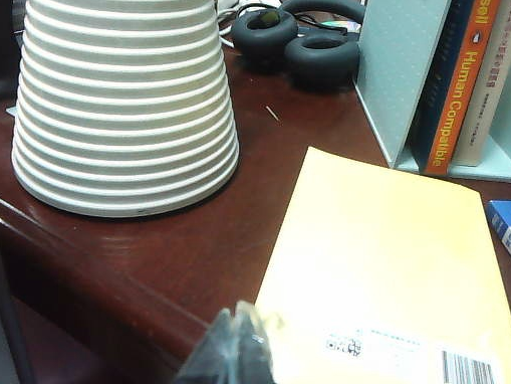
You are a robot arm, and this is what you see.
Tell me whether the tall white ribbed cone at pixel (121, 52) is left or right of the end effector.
Left
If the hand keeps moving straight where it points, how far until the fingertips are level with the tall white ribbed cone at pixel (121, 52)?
~19.5 cm
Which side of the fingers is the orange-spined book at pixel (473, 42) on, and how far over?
14.8 cm to the right
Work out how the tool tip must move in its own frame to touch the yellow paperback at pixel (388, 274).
7.4 cm to the right, 11.9 cm down, 13.5 cm forward
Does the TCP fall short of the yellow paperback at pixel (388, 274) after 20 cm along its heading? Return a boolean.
False
